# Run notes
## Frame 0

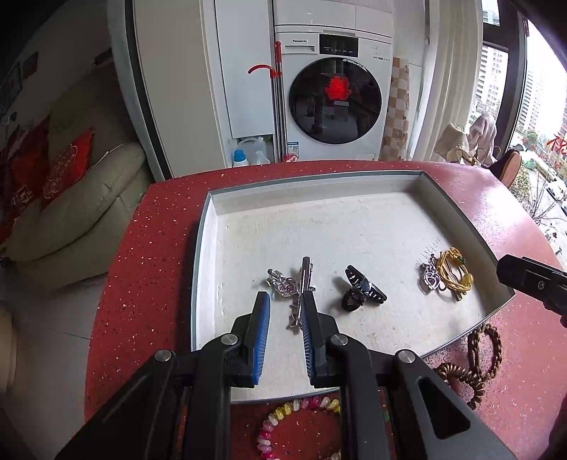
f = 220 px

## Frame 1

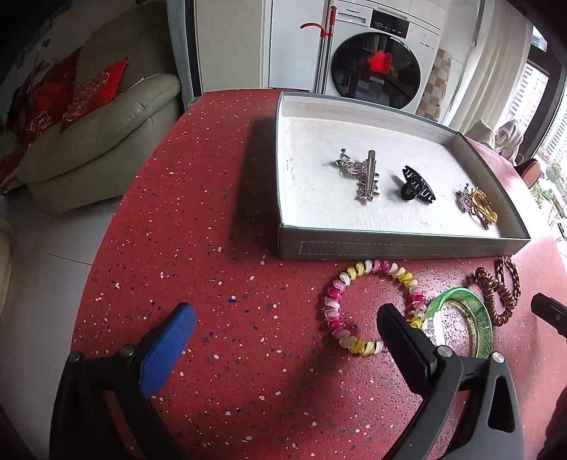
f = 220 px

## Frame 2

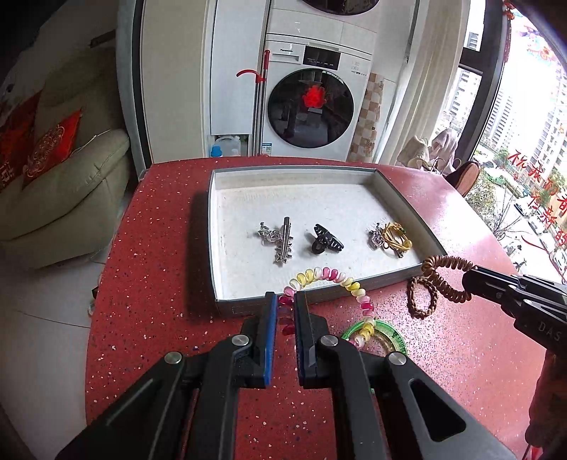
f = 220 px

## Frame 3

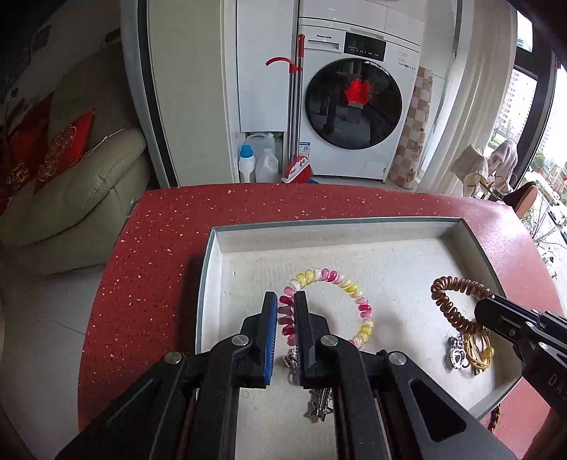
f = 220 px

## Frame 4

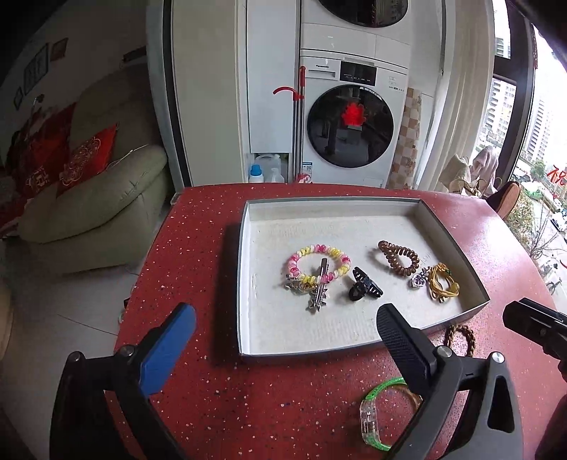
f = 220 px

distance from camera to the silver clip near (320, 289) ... 225 millimeters
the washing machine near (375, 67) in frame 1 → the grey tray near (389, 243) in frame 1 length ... 1160 millimeters
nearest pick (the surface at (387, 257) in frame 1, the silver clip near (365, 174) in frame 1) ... the surface at (387, 257) in frame 1
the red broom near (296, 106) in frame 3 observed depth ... 729 millimeters
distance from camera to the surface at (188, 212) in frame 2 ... 285 millimeters
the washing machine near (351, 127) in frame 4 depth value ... 1028 millimeters
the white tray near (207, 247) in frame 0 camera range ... 201 millimeters
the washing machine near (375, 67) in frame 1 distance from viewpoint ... 769 millimeters
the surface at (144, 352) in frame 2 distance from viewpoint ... 156 millimeters
